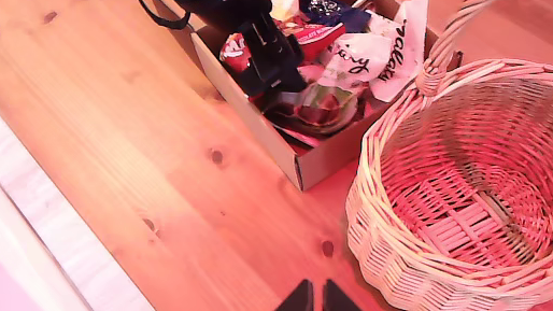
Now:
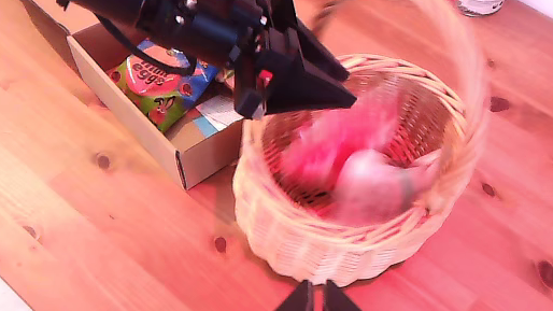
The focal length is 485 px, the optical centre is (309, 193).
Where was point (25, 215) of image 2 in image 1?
[145, 208]
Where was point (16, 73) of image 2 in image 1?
[140, 66]
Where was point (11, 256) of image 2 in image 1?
[132, 248]
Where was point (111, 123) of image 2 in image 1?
[225, 116]
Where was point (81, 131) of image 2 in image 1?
[197, 125]
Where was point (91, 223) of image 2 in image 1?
[204, 219]
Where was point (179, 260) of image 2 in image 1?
[286, 263]
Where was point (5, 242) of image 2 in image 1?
[127, 234]
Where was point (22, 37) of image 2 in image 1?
[145, 29]
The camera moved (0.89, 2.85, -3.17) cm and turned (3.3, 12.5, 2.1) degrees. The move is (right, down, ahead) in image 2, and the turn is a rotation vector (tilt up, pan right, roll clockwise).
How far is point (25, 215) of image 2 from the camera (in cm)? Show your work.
Match in image 1: (145, 208)
Lens distortion: small
Without the rotation = (145, 208) rotated by (-3.3, -12.5, -2.1) degrees = (16, 248)
Disparity in y = 248 - 215 = 33 px
Pixels from centre = 248 - 193 = 55 px
Depth = (focal length * move down - pixels from centre * move ahead) / disparity = (485 * 2.85 - 55 * (-3.17)) / 33 = (1382.25 - (-174.35)) / 33 = 1556.6 / 33 = 47.2 cm
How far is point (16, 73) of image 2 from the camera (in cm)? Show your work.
Match in image 1: (140, 66)
Lens distortion: small
Without the rotation = (140, 66) rotated by (-3.3, -12.5, -2.1) degrees = (8, 92)
Disparity in y = 92 - 73 = 19 px
Pixels from centre = 92 - 193 = -101 px
Depth = (focal length * move down - pixels from centre * move ahead) / disparity = (485 * 2.85 - (-101) * (-3.17)) / 19 = (1382.25 - 320.17) / 19 = 1062.08 / 19 = 55.9 cm
